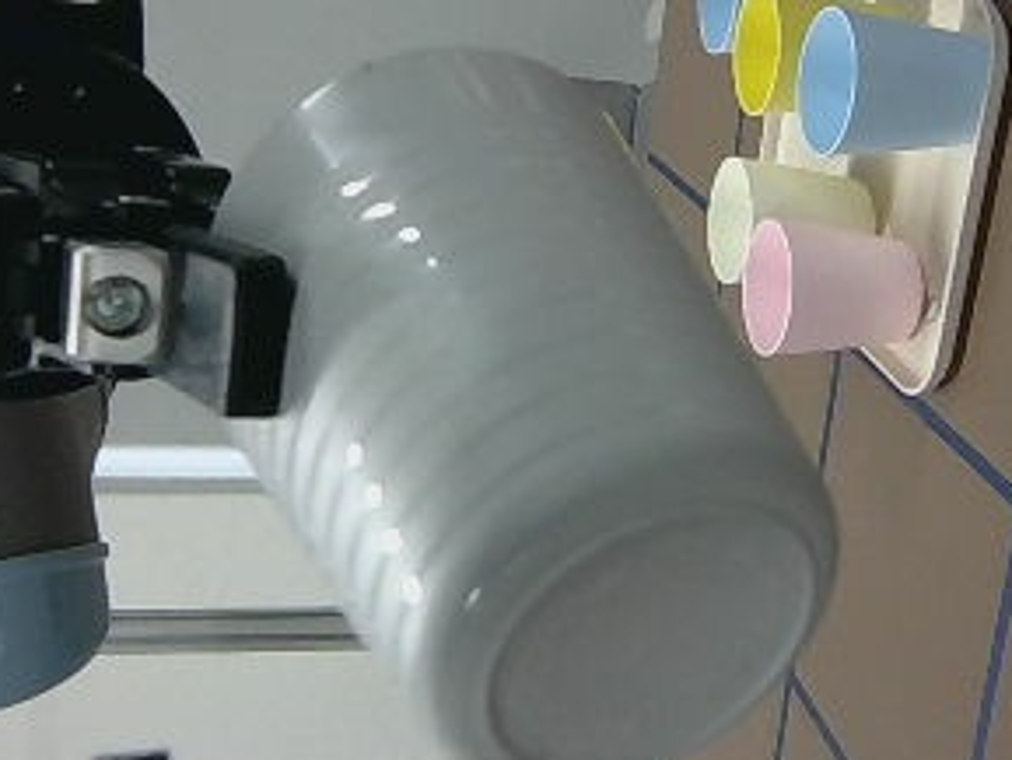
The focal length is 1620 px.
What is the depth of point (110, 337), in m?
0.218
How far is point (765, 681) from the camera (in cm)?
25.7
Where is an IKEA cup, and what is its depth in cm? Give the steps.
Position in the image: (754, 194)
Edges: (709, 228), (844, 179)
Apparent size = sqrt((844 - 709)^2 + (228 - 179)^2) = 144 px
Real size ≈ 8.5 cm
Depth = focal length * real size / apparent size = 1620 * 8.5 / 144 = 95.6 cm
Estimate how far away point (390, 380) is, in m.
0.225
